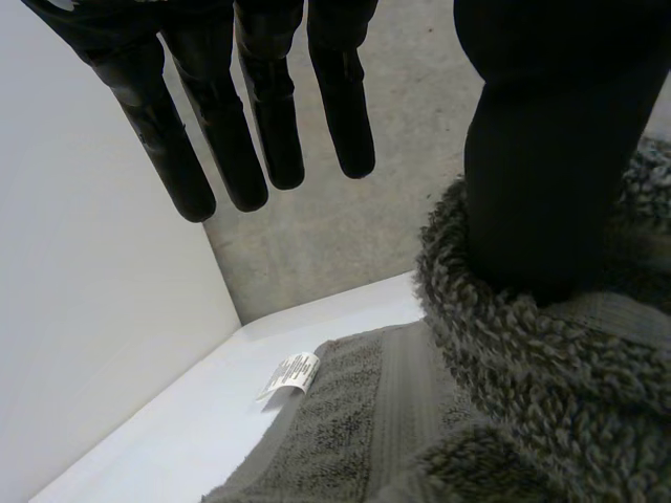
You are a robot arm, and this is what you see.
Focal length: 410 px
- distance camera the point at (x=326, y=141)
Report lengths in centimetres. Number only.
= 62
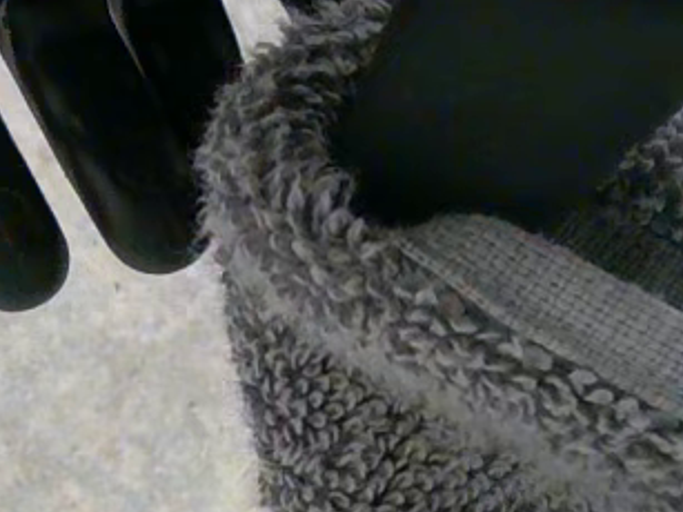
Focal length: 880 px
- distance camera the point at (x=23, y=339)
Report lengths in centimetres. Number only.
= 64
